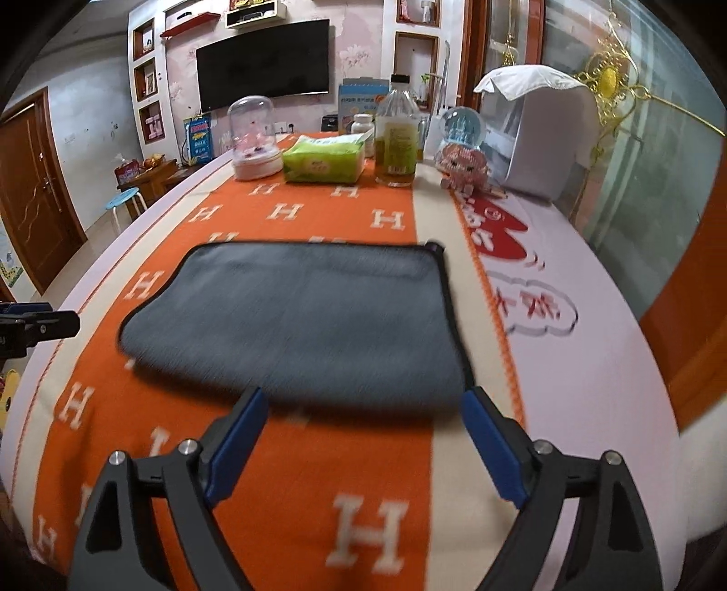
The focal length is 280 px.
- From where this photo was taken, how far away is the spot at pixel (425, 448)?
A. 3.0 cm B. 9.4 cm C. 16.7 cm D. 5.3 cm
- C
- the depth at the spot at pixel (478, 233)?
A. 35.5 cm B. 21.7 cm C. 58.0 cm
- A
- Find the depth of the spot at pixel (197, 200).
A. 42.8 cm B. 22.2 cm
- A
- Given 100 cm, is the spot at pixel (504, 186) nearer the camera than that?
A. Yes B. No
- A
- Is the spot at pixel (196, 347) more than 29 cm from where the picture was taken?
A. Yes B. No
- B
